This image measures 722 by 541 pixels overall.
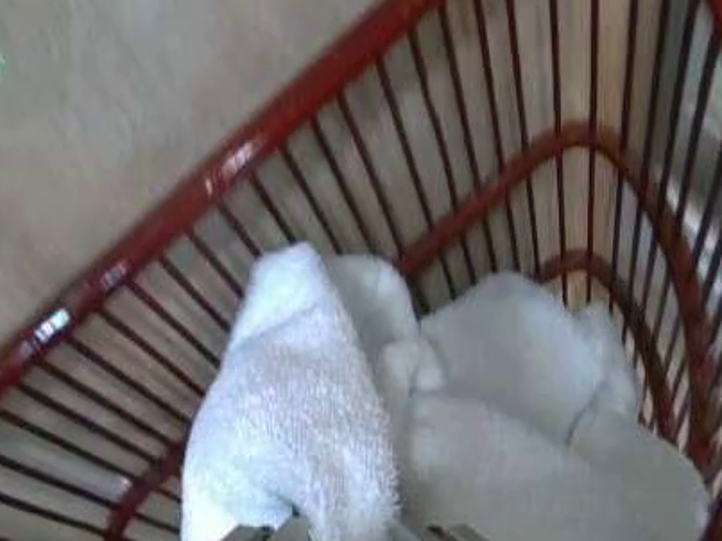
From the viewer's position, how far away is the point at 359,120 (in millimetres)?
291

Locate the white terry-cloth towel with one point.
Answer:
(301, 402)

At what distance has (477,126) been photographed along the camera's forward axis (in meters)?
0.324

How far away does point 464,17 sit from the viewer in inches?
10.98

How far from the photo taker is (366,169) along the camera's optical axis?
312 millimetres

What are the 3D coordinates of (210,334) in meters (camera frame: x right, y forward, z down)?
(-0.084, 0.319, 0.026)

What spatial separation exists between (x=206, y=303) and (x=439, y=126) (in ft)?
0.466

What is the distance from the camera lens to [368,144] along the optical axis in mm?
302

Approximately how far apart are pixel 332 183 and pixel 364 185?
0.020 metres

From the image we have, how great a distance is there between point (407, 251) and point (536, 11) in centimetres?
12.2

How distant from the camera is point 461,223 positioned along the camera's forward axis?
1.177 feet

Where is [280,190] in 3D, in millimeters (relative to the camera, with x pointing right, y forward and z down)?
(-41, 295, -30)

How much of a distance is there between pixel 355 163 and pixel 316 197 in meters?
0.024

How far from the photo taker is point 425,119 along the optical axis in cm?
30.7

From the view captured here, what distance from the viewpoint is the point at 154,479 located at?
35.5 cm
